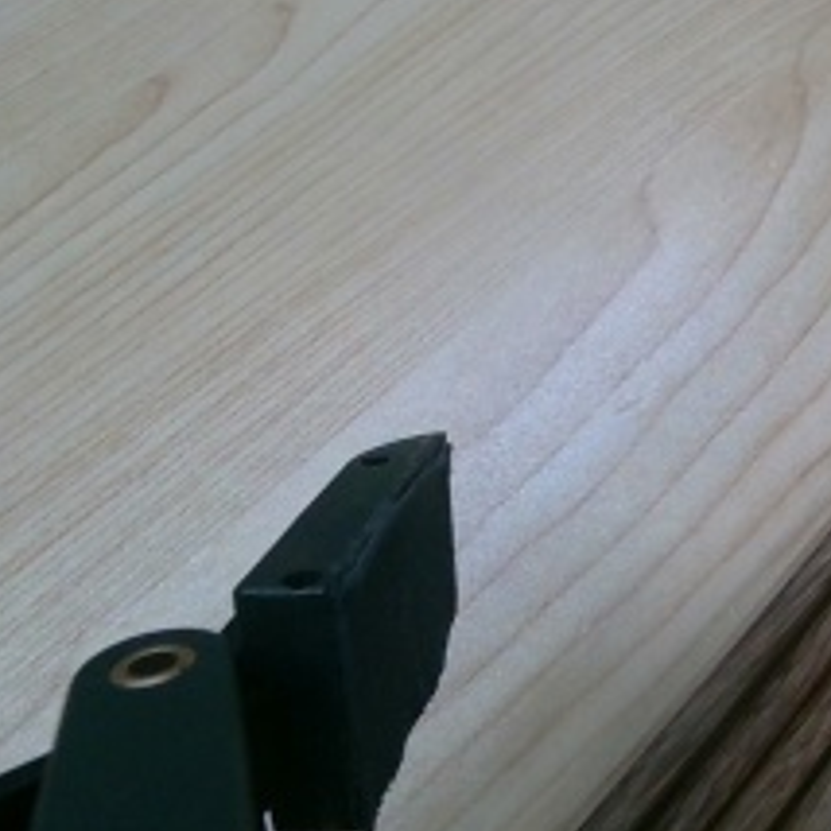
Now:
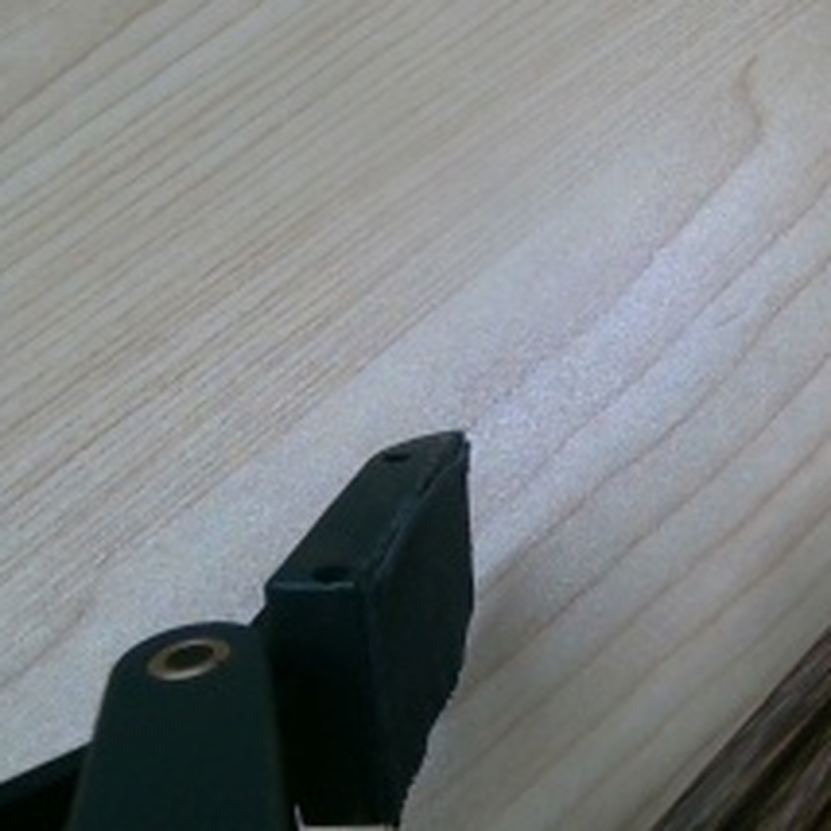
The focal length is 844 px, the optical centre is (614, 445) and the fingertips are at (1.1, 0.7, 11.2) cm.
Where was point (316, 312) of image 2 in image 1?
[266, 410]
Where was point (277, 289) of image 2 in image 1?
[231, 390]
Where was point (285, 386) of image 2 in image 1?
[238, 477]
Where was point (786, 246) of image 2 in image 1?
[677, 340]
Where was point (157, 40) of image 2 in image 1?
[124, 169]
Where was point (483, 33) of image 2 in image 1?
[414, 157]
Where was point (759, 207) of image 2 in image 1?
[654, 307]
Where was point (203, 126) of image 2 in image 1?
[166, 245]
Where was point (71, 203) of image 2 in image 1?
[47, 318]
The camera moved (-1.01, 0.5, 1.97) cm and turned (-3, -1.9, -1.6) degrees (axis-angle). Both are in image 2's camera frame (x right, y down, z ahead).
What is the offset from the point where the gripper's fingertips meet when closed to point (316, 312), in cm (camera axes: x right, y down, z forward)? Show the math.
Match in image 1: (266, 410)
Lens distortion: small
Without the rotation = (266, 410) rotated by (3, 1.9, 1.6) degrees = (299, 357)
Parallax in y = 357 - 312 = 45 px
Pixels from centre = 357 - 445 = -88 px
Depth = (focal length * move down - pixels from centre * move ahead) / parallax = (844 * 0.5 - (-88) * 1.97) / 45 = (422 - (-173.36)) / 45 = 595.36 / 45 = 13.2 cm
Right of the camera = (x - centre x) * depth / focal length = (316 - 614) * 13.2 / 844 = -4.7 cm
Down from the camera = (y - centre y) * depth / focal length = (312 - 445) * 13.2 / 844 = -2.1 cm
Offset = (right, down, depth) - fingertips = (-4.7, -2.1, 13.2) - (1.1, 0.7, 11.2) = (-5.8, -2.8, 2.0) cm
Between the fingers? no
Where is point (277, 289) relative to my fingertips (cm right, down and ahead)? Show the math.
Match in image 1: (231, 390)
Lens distortion: small
Without the rotation = (231, 390) rotated by (3, 1.9, 1.6) degrees = (265, 336)
Parallax in y = 336 - 289 = 47 px
Pixels from centre = 336 - 445 = -109 px
Depth = (focal length * move down - pixels from centre * move ahead) / parallax = (844 * 0.5 - (-109) * 1.97) / 47 = (422 - (-214.73)) / 47 = 636.73 / 47 = 13.5 cm
Right of the camera = (x - centre x) * depth / focal length = (277 - 614) * 13.5 / 844 = -5.4 cm
Down from the camera = (y - centre y) * depth / focal length = (289 - 445) * 13.5 / 844 = -2.5 cm
Offset = (right, down, depth) - fingertips = (-5.4, -2.5, 13.5) - (1.1, 0.7, 11.2) = (-6.5, -3.2, 2.3) cm
Between the fingers? no
